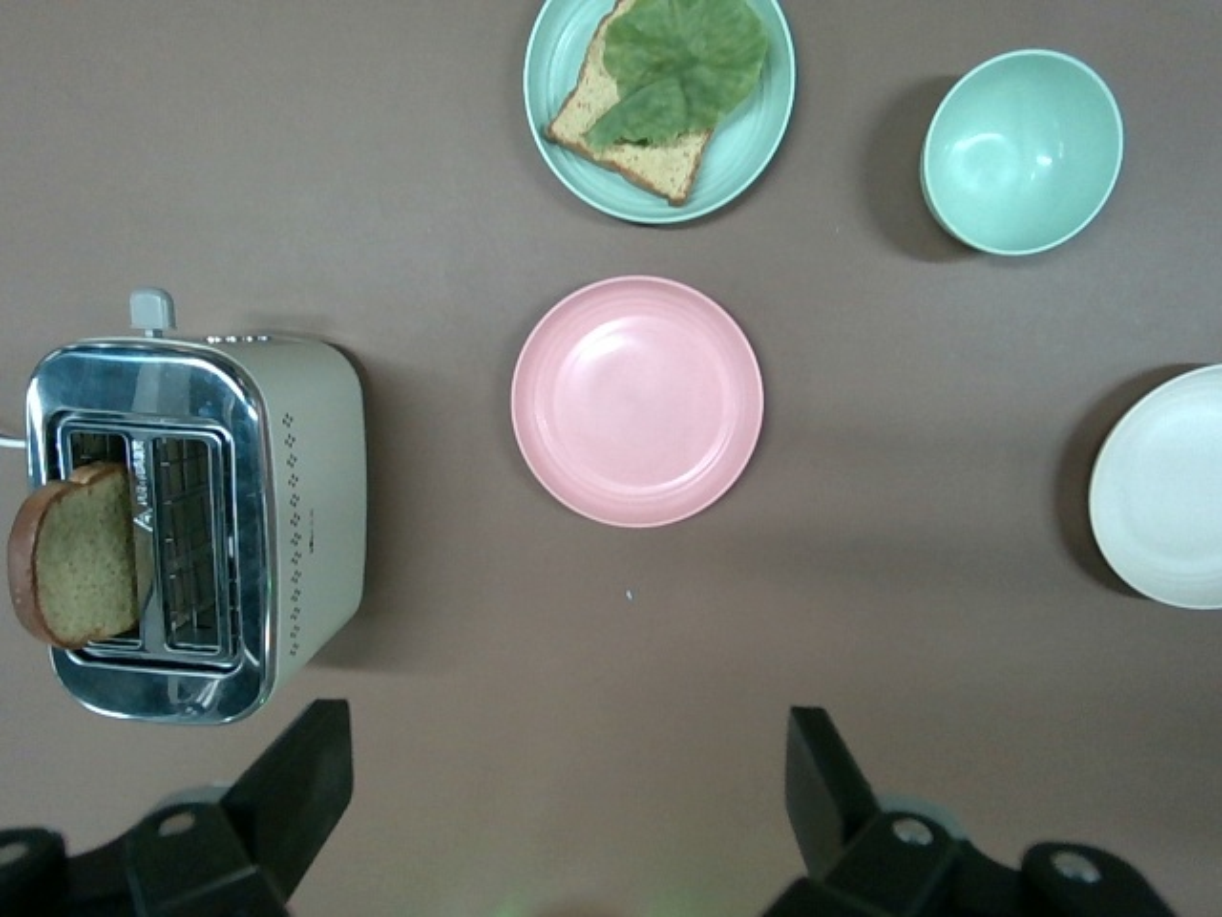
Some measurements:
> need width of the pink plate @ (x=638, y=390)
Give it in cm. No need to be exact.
20 centimeters
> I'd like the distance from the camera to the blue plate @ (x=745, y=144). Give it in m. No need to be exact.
0.55 meters
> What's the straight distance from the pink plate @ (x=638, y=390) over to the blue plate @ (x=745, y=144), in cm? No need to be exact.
20 centimeters
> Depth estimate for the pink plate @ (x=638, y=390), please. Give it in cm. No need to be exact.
60 centimeters
